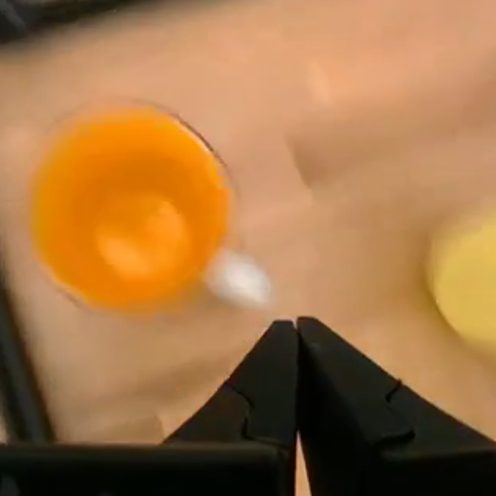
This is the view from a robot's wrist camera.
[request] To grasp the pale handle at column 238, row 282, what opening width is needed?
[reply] 2.2cm
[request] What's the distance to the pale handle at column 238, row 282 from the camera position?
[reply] 23.3cm
